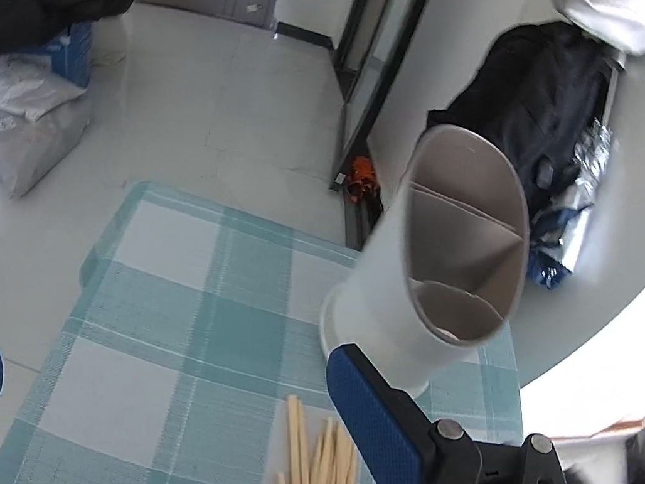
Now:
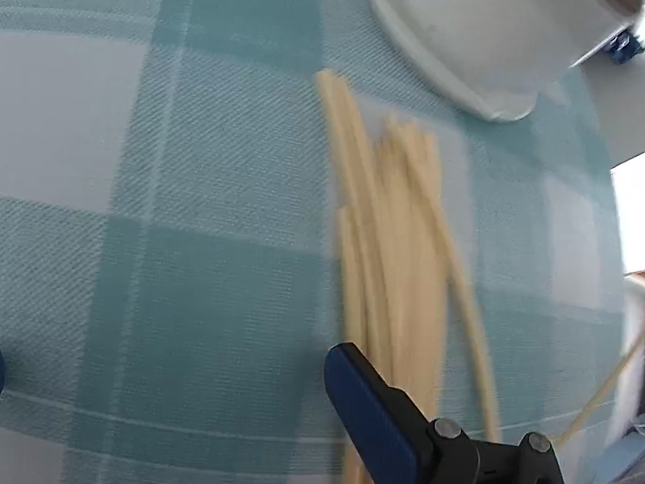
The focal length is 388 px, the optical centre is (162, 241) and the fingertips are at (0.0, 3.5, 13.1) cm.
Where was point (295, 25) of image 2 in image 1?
[269, 357]
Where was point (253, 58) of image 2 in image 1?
[239, 385]
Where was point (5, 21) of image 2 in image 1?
[94, 334]
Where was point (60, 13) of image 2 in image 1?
[128, 338]
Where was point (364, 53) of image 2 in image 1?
[310, 374]
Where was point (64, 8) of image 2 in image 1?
[131, 335]
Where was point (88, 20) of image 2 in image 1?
[145, 347]
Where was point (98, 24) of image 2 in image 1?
[151, 351]
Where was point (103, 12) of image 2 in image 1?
[154, 344]
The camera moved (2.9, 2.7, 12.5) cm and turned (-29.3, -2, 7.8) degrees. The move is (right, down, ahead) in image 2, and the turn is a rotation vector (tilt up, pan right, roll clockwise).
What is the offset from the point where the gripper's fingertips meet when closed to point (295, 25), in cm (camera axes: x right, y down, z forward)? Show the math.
In image 1: (269, 357)
Lens distortion: too large to triangulate
Depth by eye ≈ 14.2 cm
Right of the camera ≈ 5.8 cm
Down from the camera ≈ -9.4 cm
Offset = (right, down, depth) − fingertips = (5.8, -9.4, 14.2) − (0.0, 3.5, 13.1) = (5.8, -12.9, 1.1) cm
Would the fingertips close on that exact spot? no
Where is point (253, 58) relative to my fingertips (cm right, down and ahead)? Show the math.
In image 1: (239, 385)
Lens distortion: too large to triangulate
Depth by eye ≈ 13.6 cm
Right of the camera ≈ 3.5 cm
Down from the camera ≈ -7.1 cm
Offset = (right, down, depth) − fingertips = (3.5, -7.1, 13.6) − (0.0, 3.5, 13.1) = (3.5, -10.6, 0.5) cm
Would the fingertips close on that exact spot? no
